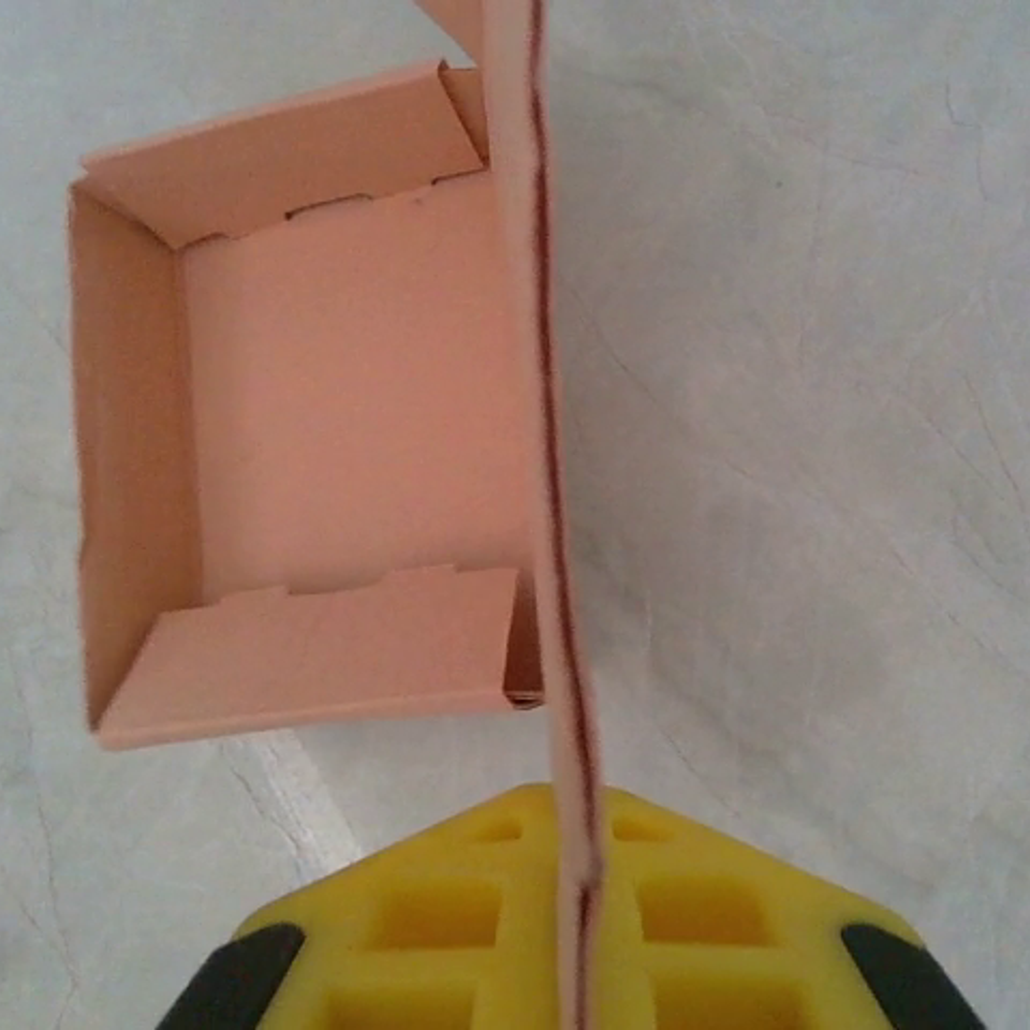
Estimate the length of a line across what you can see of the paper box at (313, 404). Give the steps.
True size ≈ 14.7 cm
Opposite edges: (300, 96), (327, 718)
Size in the image = sqrt((327 - 300)^2 + (718 - 96)^2) = 623 px
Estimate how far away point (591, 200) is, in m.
0.232
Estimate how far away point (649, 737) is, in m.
0.225
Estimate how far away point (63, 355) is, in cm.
26.1
